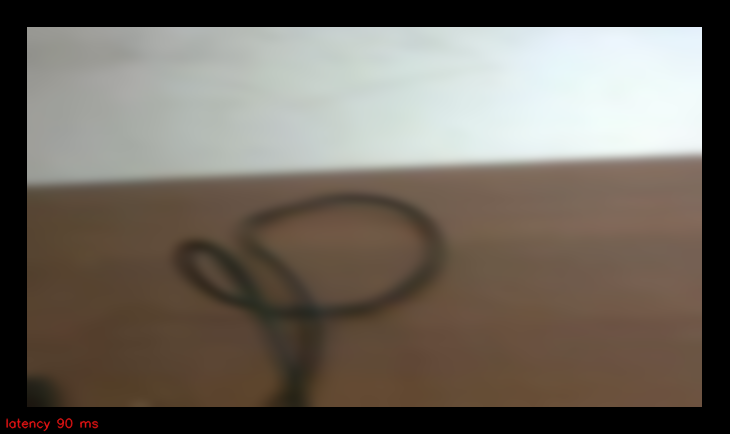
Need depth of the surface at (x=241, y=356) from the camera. 381 millimetres
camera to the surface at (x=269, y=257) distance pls 481 millimetres
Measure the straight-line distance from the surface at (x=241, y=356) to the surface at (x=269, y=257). 114 millimetres
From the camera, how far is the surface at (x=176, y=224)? 532 millimetres
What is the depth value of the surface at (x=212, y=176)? 621 millimetres
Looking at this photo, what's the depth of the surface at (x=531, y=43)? 593 millimetres
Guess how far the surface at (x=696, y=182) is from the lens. 602 millimetres
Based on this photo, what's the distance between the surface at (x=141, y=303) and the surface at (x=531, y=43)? 401 millimetres
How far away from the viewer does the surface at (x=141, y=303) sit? 429 millimetres
